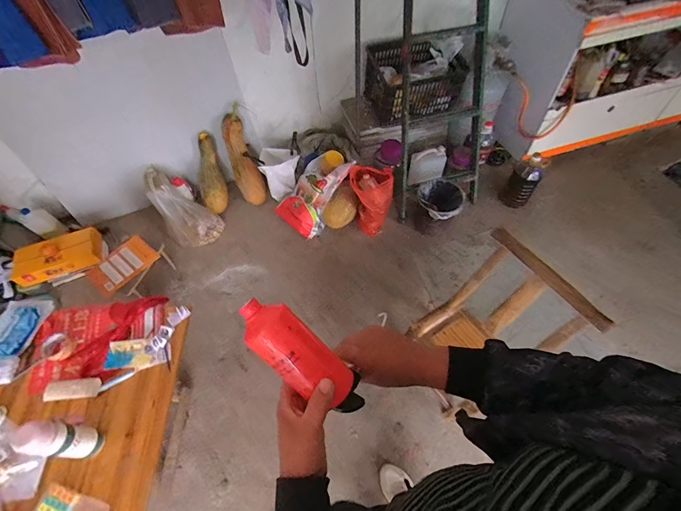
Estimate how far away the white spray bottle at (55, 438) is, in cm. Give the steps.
Opposite edges: (6, 436), (104, 442)
Actual span ≈ 25.7 cm
Span in pixels = √((104 - 6)² + (442 - 436)²) = 98 px
Focal length ≈ 330 px
Distance from the camera = focal length · actual span / span in pixels = 330 · 25.7 / 98 = 86.5 cm
